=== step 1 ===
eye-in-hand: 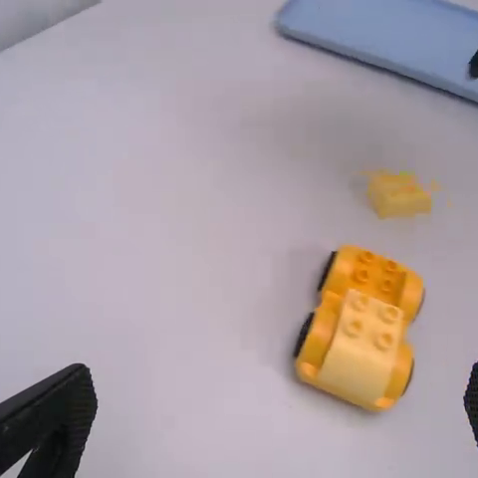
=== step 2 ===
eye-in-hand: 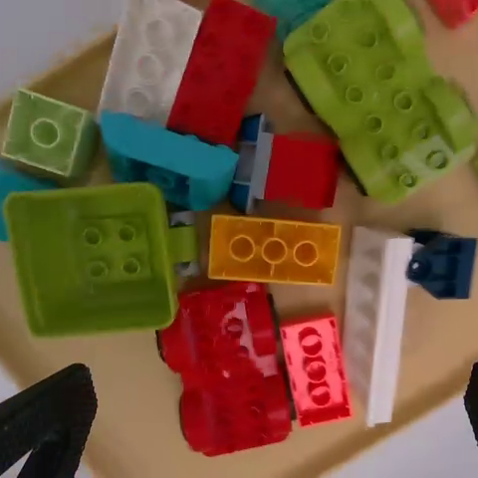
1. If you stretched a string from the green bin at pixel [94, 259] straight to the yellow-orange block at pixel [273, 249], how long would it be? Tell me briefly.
8.4 cm or so.
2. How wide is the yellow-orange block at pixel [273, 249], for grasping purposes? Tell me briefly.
It measures about 3.2 cm.
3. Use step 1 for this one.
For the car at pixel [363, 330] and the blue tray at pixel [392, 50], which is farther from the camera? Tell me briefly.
The blue tray lies farther out.
